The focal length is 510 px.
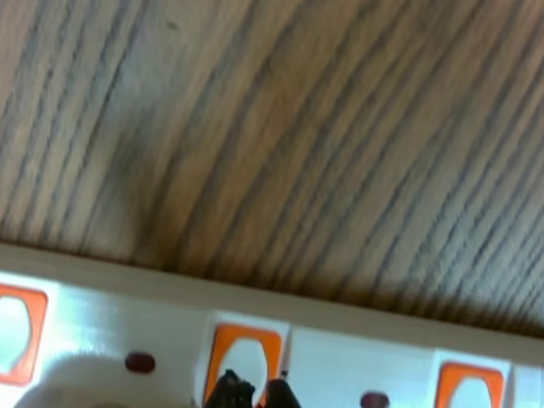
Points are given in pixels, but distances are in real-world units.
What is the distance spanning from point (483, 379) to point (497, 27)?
0.278 feet

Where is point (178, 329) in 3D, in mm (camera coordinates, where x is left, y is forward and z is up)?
(21, 115, -29)

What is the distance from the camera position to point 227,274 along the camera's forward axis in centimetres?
13.4

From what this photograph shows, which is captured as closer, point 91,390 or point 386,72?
point 91,390

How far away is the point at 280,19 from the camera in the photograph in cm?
12.1

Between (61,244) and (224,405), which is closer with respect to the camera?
(224,405)

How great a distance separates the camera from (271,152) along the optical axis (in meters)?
0.128

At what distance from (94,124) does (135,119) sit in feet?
0.033

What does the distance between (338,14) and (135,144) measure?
0.058 m

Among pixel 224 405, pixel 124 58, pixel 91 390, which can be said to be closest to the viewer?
pixel 224 405

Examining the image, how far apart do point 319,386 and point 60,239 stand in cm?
7.5

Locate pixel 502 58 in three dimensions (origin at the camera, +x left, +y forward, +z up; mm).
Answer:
(-56, 125, 35)

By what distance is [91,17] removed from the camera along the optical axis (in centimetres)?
12.0

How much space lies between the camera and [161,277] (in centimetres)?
12.9

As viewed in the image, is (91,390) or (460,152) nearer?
(91,390)

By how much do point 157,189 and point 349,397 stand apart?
0.226 feet

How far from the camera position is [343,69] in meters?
0.124

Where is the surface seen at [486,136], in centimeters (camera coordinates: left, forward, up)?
(-5.4, 12.9, 1.7)

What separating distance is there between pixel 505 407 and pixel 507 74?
0.266ft

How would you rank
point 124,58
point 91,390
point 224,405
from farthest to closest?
point 124,58
point 91,390
point 224,405

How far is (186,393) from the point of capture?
115 mm

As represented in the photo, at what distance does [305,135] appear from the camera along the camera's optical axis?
0.417ft

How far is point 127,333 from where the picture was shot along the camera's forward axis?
114mm
